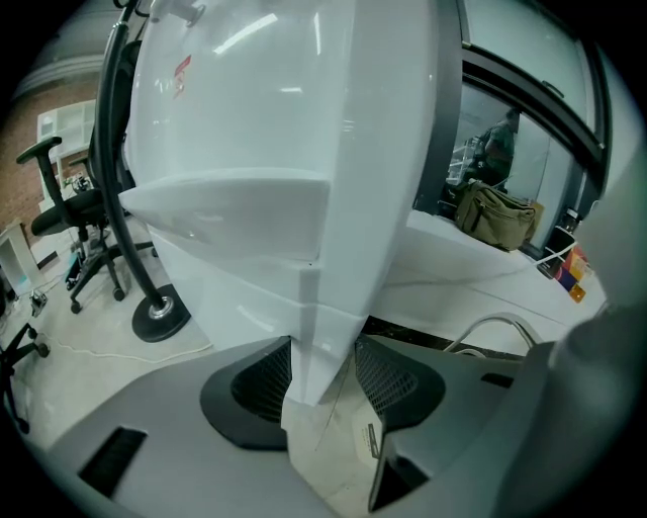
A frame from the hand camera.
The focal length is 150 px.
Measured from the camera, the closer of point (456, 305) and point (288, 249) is point (288, 249).
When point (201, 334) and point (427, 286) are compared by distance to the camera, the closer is point (427, 286).
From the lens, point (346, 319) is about 9.2 cm away.
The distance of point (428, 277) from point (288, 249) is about 37.0 cm.
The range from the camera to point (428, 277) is 32.6 cm.
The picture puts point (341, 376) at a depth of 36.2 cm.
